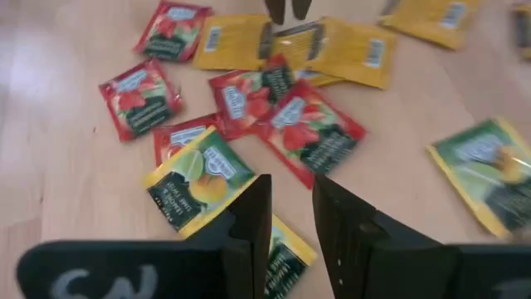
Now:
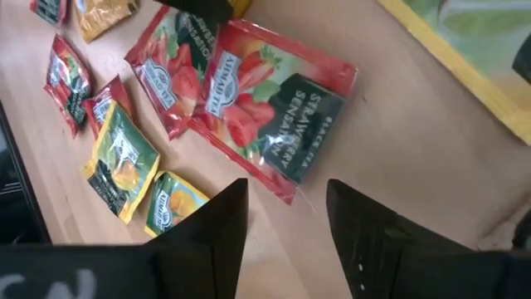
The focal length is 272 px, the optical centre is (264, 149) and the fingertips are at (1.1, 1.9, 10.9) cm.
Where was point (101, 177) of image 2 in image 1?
[169, 188]
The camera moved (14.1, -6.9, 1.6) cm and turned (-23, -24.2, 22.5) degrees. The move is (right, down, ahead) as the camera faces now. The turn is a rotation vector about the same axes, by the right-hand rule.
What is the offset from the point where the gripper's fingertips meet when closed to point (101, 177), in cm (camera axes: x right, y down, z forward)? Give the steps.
In image 1: (169, 188)
Lens distortion: small
Corrected for the turn = (169, 188) rotated by (23, 24.2, -22.5) degrees = (286, 89)
Disparity in x = 286 - 101 = 185 px
Pixels from centre = 286 - 264 = 22 px
Depth = (focal length × move right - pixels from centre × move ahead) / disparity = (272 × 14.1 - 22 × 1.6) / 185 = (3835.2 - 35.2) / 185 = 3800 / 185 = 20.5 cm
Right of the camera = (x - centre x) × depth / focal length = (101 - 264) × 20.5 / 272 = -12.3 cm
Down from the camera = (y - centre y) × depth / focal length = (177 - 149) × 20.5 / 272 = 2.1 cm
From the fingertips = (right, down, depth) - fingertips = (-12.3, 2.1, 20.5) - (1.1, 1.9, 10.9) = (-13.4, 0.2, 9.6) cm
Between the fingers? no
